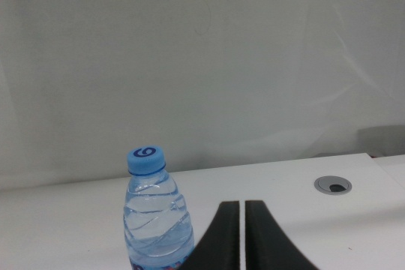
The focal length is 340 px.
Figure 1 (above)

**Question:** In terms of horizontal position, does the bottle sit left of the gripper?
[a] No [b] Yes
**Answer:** [b]

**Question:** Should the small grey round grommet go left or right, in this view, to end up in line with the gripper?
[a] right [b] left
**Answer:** [b]

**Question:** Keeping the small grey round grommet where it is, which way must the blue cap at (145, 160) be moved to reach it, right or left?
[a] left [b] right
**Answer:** [b]

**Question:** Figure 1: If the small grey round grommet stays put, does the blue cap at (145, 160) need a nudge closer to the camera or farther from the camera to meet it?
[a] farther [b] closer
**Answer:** [a]

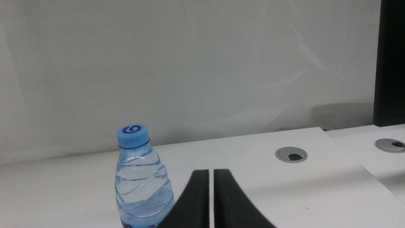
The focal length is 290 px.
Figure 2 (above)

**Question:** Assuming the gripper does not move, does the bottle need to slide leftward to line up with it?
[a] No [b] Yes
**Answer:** [a]

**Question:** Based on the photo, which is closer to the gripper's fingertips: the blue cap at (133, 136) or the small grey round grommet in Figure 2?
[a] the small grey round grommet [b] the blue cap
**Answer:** [b]

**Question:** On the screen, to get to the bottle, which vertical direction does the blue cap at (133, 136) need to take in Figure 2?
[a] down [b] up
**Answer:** [a]

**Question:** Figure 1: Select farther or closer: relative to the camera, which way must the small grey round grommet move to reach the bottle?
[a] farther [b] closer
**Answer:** [b]

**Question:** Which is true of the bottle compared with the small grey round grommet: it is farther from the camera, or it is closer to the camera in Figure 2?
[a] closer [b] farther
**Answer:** [a]

